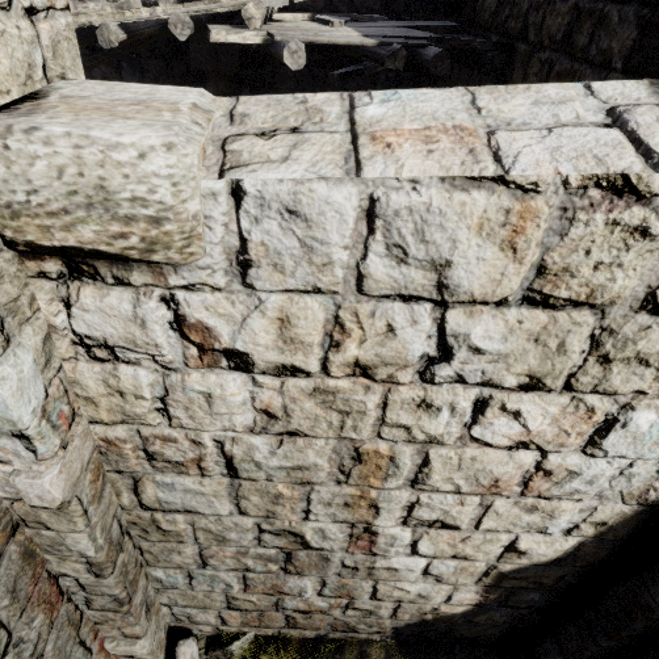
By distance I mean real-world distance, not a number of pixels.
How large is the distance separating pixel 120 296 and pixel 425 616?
417 centimetres

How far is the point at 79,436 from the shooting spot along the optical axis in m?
2.10

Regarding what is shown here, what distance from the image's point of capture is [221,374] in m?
1.97

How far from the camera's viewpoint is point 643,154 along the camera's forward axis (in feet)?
4.87

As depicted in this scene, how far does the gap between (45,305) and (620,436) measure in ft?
9.38

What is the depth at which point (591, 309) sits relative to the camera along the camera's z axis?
178 centimetres

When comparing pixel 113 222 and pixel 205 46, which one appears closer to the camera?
pixel 113 222

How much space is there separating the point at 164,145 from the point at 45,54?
0.94 meters

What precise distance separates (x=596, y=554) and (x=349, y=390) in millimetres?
2561

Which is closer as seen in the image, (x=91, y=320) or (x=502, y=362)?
(x=91, y=320)

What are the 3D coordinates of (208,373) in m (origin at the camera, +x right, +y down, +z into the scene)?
(-0.59, 0.21, 1.97)

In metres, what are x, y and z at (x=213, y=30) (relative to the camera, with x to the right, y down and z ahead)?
(-1.44, -3.66, 5.04)

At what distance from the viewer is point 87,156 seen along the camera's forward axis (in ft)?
4.10

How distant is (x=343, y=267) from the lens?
162 cm

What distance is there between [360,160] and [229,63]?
344 inches

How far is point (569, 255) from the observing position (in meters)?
1.61

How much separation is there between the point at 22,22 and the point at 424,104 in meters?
1.55

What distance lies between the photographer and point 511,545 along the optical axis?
123 inches

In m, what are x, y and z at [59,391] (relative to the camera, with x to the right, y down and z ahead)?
(-1.28, 0.30, 1.90)

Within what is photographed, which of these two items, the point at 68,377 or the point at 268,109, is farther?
the point at 68,377

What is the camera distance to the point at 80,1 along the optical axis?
8.24 m

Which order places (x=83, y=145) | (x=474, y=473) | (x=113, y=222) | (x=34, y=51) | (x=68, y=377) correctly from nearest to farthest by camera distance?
(x=83, y=145) → (x=113, y=222) → (x=34, y=51) → (x=68, y=377) → (x=474, y=473)

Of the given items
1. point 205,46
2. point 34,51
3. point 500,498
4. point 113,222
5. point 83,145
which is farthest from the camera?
point 205,46
